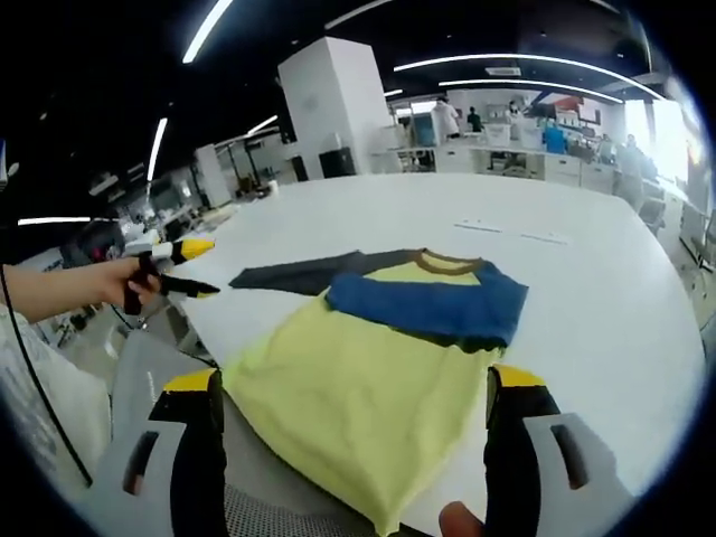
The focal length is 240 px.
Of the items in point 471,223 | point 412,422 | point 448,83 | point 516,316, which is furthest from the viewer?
point 448,83

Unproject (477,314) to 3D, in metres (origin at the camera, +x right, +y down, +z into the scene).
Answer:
(0.175, 0.063, 0.299)

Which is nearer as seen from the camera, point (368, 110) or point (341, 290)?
point (341, 290)

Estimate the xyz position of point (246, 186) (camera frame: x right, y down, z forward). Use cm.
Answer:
(-276.4, -217.5, 544.4)

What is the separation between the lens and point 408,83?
15.040 feet

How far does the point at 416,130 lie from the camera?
7.213 feet

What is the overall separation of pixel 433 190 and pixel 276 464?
903mm

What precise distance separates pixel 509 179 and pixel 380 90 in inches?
119.32

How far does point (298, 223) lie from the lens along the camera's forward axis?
82.8 centimetres

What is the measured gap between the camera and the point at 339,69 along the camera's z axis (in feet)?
7.174

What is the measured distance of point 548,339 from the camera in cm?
22.6

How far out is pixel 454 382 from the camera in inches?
8.87

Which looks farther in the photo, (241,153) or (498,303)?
(241,153)

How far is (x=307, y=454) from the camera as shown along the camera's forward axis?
7.47 inches

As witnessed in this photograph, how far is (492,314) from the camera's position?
0.288 meters

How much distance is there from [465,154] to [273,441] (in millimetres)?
2520

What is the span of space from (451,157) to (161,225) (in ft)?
18.175
